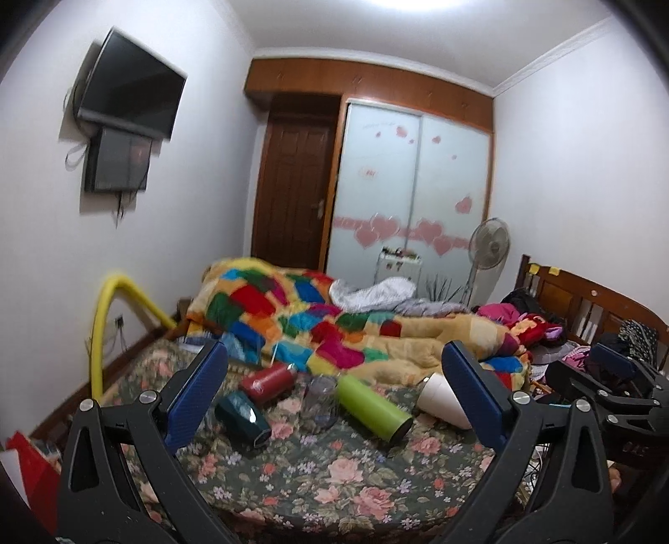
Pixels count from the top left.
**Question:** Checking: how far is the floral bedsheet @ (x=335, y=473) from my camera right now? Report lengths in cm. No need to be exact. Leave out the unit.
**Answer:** 31

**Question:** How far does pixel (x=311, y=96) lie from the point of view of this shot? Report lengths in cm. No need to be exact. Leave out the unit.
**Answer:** 211

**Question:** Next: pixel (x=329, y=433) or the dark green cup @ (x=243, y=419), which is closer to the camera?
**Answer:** dark green cup @ (x=243, y=419)

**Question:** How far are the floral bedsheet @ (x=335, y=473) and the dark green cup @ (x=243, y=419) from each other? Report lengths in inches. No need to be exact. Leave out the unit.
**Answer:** 7

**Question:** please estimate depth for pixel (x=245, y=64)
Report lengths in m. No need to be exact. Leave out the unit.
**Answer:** 1.80

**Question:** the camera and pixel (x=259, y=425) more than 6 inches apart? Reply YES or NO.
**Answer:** YES

